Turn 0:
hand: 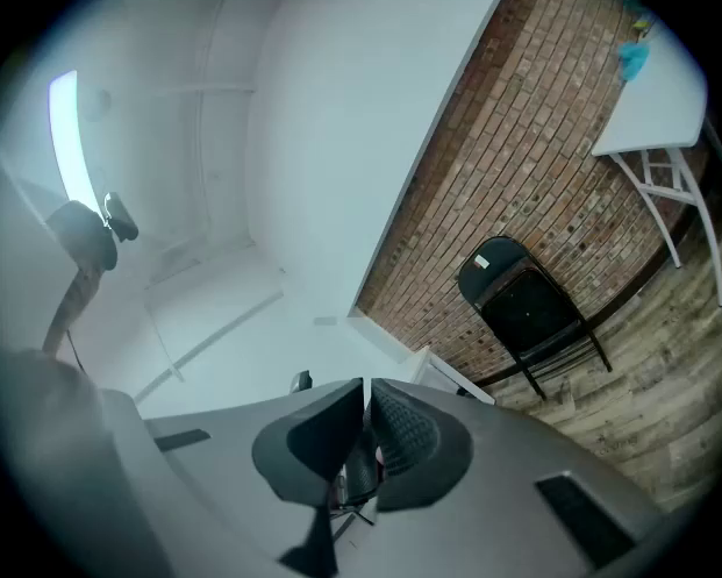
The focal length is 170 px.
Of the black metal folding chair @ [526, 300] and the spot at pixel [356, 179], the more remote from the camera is the spot at pixel [356, 179].
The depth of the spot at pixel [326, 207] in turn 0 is 1127 millimetres.
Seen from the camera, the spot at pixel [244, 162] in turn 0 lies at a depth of 1369 millimetres.
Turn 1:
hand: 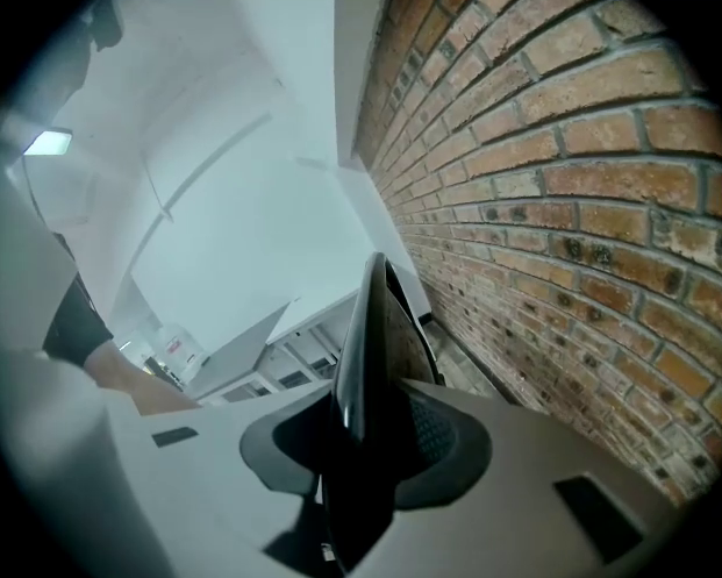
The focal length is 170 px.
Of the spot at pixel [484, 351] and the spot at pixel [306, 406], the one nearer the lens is the spot at pixel [306, 406].
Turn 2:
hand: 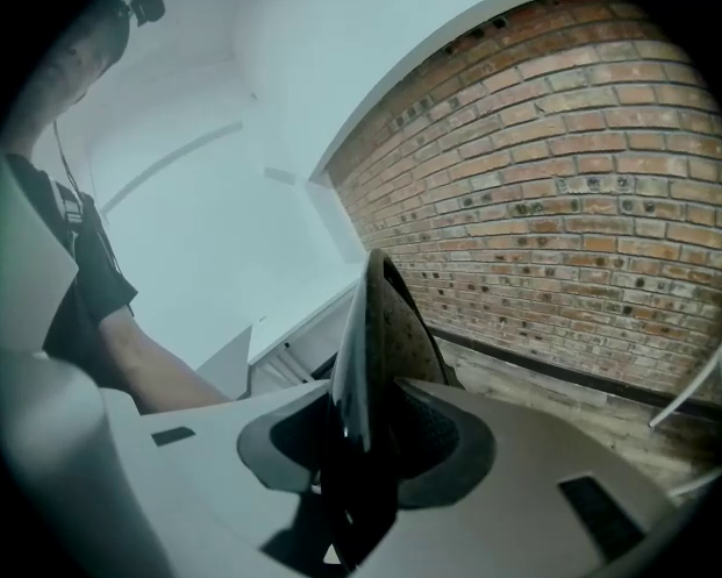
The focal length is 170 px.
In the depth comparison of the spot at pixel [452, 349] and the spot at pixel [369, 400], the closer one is the spot at pixel [369, 400].
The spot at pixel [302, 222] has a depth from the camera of 1142 millimetres.
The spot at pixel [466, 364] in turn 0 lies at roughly 1232 millimetres from the camera.
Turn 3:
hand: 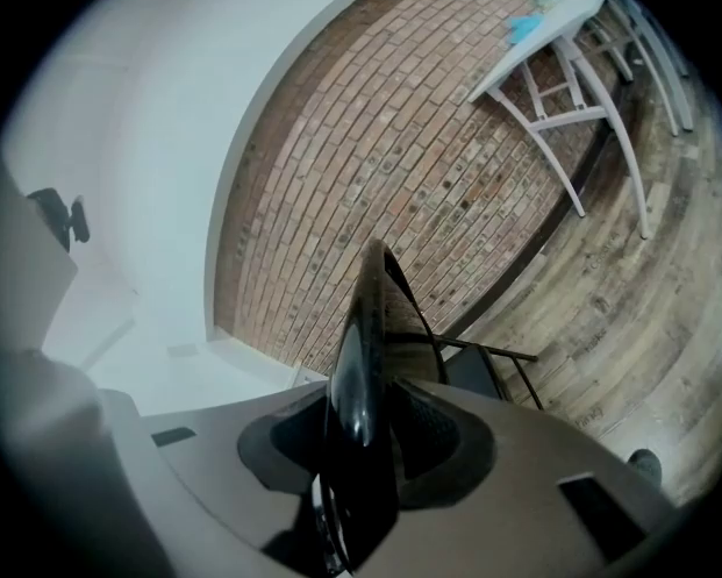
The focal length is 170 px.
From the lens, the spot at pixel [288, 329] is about 1026 millimetres away.
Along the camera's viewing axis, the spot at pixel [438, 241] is 699 millimetres out.
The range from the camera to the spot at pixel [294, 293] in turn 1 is 1314 millimetres.
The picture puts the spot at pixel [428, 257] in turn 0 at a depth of 1034 millimetres.
